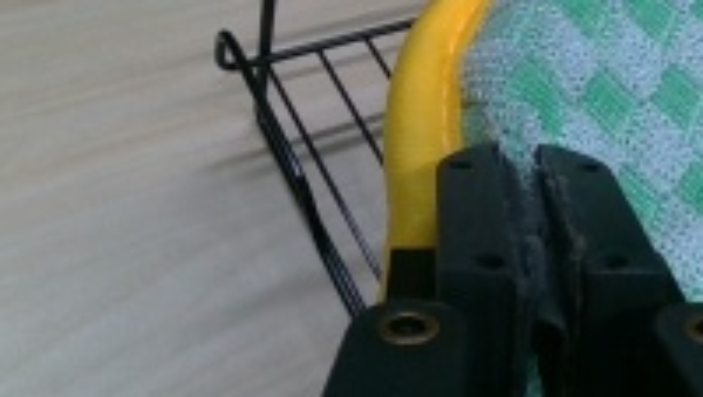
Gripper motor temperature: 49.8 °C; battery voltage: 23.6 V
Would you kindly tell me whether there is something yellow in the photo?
Yes, there is something yellow in the photo.

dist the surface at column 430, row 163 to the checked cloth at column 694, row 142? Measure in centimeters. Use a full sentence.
distance from the surface at column 430, row 163 to the checked cloth at column 694, row 142 is roughly 5 cm

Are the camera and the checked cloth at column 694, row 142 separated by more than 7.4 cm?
yes

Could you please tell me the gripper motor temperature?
It is 49.8 °C.

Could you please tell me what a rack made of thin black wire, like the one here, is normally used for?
It is normally used for holding or storing household items.

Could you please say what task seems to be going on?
The gripper seems to be handling or reaching for an item at the wire rack, though the exact task isn't clear.

